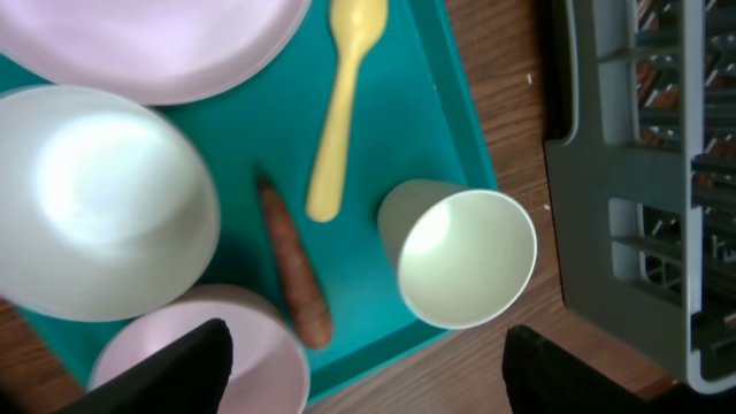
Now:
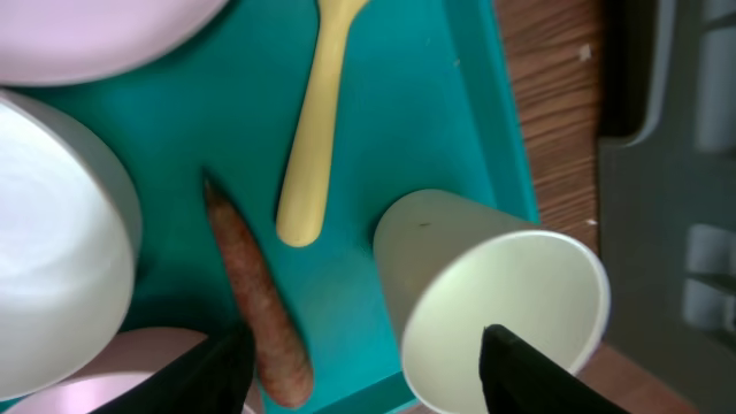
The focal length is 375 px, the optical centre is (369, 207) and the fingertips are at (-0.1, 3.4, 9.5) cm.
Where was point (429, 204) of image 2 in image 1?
[418, 184]
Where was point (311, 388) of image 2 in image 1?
[330, 336]
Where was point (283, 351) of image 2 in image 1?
[310, 299]
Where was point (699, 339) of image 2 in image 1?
[624, 287]
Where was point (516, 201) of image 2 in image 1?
[482, 183]
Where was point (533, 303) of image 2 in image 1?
[489, 244]
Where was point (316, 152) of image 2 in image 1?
[335, 150]
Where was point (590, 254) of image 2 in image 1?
[520, 207]
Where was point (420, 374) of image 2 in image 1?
[414, 293]
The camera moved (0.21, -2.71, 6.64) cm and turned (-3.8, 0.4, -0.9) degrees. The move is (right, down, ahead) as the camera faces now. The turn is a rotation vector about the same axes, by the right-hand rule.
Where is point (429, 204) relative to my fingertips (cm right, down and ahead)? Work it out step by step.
Same point in image 1: (418, 184)
Lens distortion: small
Without the rotation = (418, 184) rotated by (3.8, -0.4, 0.9) degrees = (416, 160)
Shift in y = 160 - 204 = -44 px
Pixels from centre = 160 - 207 = -47 px
Depth = (focal length · move down - pixels from centre · move ahead) / shift = (375 · (-2.71) - (-47) · 6.64) / (-44) = (-1016.25 - (-312.08)) / (-44) = -704.17 / (-44) = 16.0 cm
Right of the camera = (x - centre x) · depth / focal length = (429 - 369) · 16.0 / 375 = 2.6 cm
Down from the camera = (y - centre y) · depth / focal length = (204 - 207) · 16.0 / 375 = -0.1 cm
From the fingertips = (right, down, depth) - fingertips = (2.6, -0.1, 16.0) - (-0.1, 3.4, 9.5) = (2.7, -3.5, 6.5) cm
Is that point where the fingertips would close? no
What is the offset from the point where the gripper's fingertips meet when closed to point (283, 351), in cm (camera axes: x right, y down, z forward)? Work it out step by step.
Same point in image 1: (310, 299)
Lens distortion: small
Without the rotation = (310, 299) rotated by (3.8, -0.4, 0.9) degrees = (307, 272)
Shift in y = 272 - 351 = -79 px
Pixels from centre = 272 - 207 = 65 px
Depth = (focal length · move down - pixels from centre · move ahead) / shift = (375 · (-2.71) - 65 · 6.64) / (-79) = (-1016.25 - 431.6) / (-79) = -1447.85 / (-79) = 18.3 cm
Right of the camera = (x - centre x) · depth / focal length = (283 - 369) · 18.3 / 375 = -4.2 cm
Down from the camera = (y - centre y) · depth / focal length = (351 - 207) · 18.3 / 375 = 7.0 cm
From the fingertips = (right, down, depth) - fingertips = (-4.2, 7.0, 18.3) - (-0.1, 3.4, 9.5) = (-4.1, 3.6, 8.8) cm
Is that point where the fingertips would close? no
